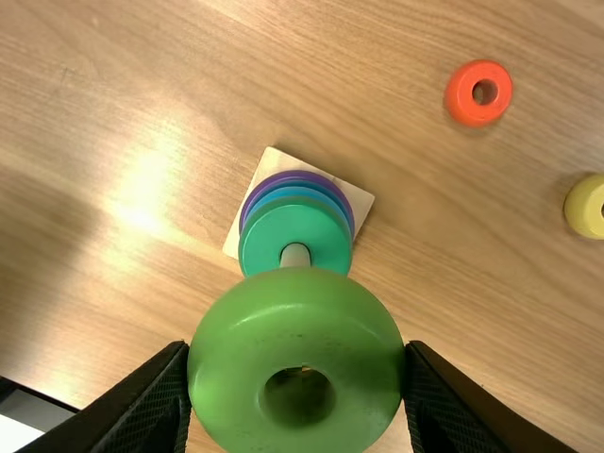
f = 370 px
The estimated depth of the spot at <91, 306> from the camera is 296 millimetres.
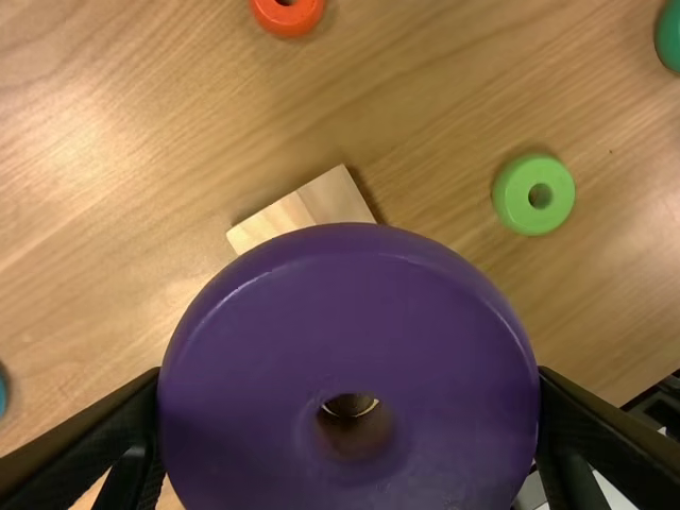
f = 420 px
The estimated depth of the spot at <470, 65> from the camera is 268 millimetres.
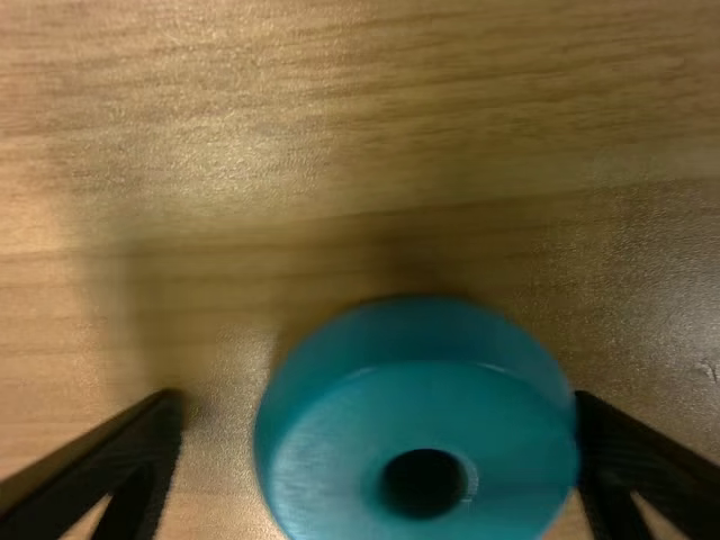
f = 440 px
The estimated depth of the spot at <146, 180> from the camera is 73 millimetres.
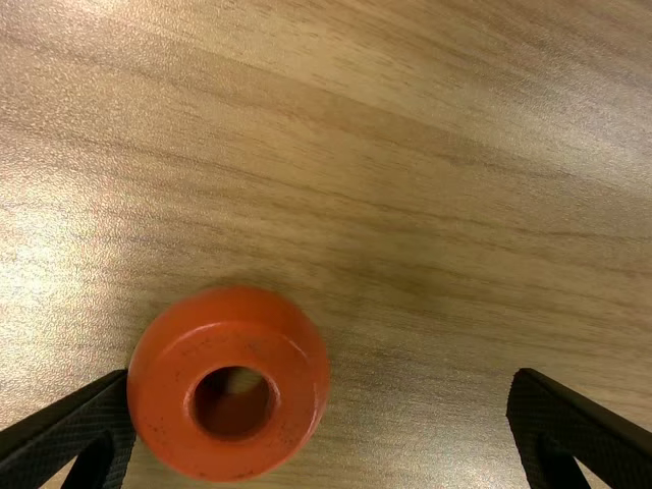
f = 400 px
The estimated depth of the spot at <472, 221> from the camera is 102 millimetres.
